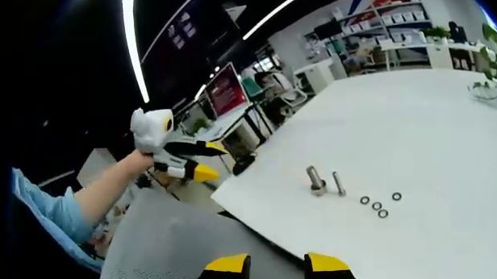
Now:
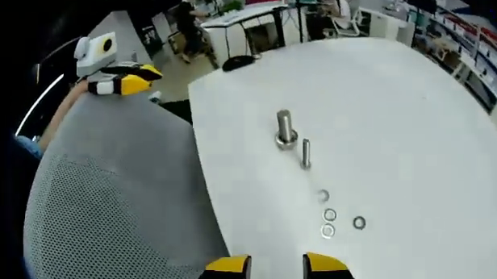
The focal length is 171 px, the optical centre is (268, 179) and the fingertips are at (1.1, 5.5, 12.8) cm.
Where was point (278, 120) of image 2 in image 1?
[308, 174]
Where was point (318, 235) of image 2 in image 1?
[376, 220]
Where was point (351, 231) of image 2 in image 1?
[396, 204]
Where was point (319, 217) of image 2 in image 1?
[371, 212]
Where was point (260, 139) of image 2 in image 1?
[299, 197]
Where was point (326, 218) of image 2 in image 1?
[375, 209]
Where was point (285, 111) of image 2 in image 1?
[310, 167]
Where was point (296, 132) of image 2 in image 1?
[322, 179]
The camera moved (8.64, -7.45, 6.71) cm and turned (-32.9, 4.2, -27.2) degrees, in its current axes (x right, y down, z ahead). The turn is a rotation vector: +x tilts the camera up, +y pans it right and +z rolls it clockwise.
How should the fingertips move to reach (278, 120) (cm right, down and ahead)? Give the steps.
In image 1: (308, 174)
Lens distortion: small
With the camera's turn undone = (308, 174) rotated by (32.9, -4.2, 27.2) degrees = (324, 88)
Parallax in x = 324 - 278 = 46 px
Pixels from centre = 324 - 268 = 56 px
Depth = (focal length × move right - pixels from centre × move ahead) / parallax = (171 × 8.64 - 56 × 6.71) / 46 = (1477.44 - 375.76) / 46 = 1101.68 / 46 = 23.9 cm
Right of the camera ≈ 1.4 cm
Down from the camera ≈ -8.7 cm
From the fingertips = (right, down, depth) - fingertips = (1.4, -8.7, 23.9) - (1.1, 5.5, 12.8) = (0.3, -14.2, 11.1) cm
If I closed now, would that point be between the fingertips? no
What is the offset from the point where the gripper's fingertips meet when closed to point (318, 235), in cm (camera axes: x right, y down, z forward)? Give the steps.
In image 1: (376, 220)
Lens distortion: too large to triangulate
Estimated depth ≈ 20.8 cm
Right of the camera ≈ 6.4 cm
Down from the camera ≈ 7.2 cm
From the fingertips = (right, down, depth) - fingertips = (6.4, 7.2, 20.8) - (1.1, 5.5, 12.8) = (5.3, 1.7, 8.0) cm
If I closed now, would that point be between the fingertips? no
